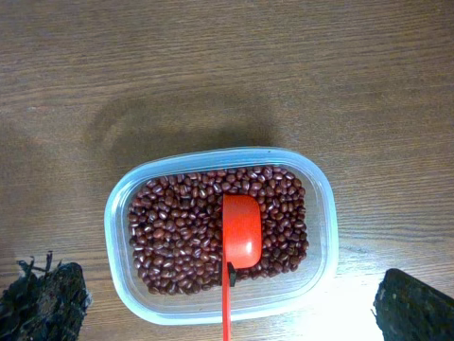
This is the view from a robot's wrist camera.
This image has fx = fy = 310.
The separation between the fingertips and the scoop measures 0.127 m.
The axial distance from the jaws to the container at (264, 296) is 0.095 m.
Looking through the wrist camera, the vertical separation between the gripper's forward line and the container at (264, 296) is 0.108 m down.
